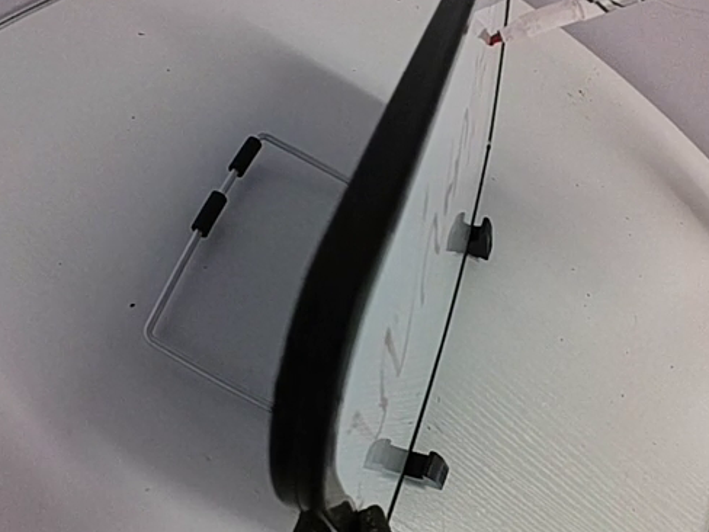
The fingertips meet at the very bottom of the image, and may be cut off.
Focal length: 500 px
the marker near column 592, row 2 offset left or right of the gripper (centimeters; use signs: + is right) = 8.1
fingertips to the marker near column 592, row 2 along approach axis (centimeters) = 9.8
Vertical end effector aim correction toward the marker near column 592, row 2 (wrist cam) = up
